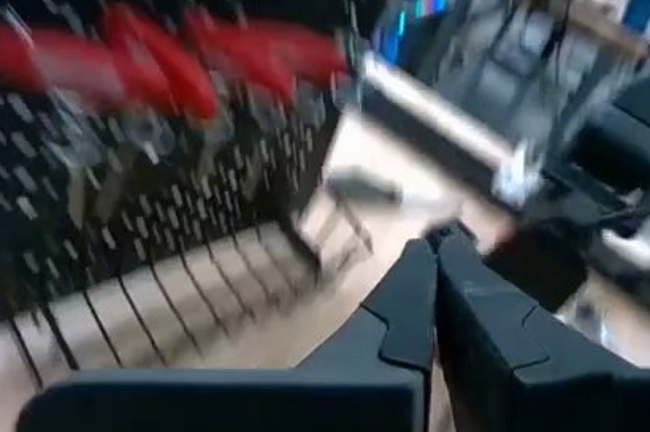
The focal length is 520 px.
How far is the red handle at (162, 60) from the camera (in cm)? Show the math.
Physical size: about 7.2 cm
Edges: (107, 10), (216, 109)
Size in pixels = sqrt((216 - 107)^2 + (109 - 10)^2) = 147 px
Depth = focal length * physical size / size in pixels = 520 * 7.2 / 147 = 25.5 cm
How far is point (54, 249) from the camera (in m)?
0.340
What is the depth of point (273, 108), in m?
0.401
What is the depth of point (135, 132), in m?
0.316
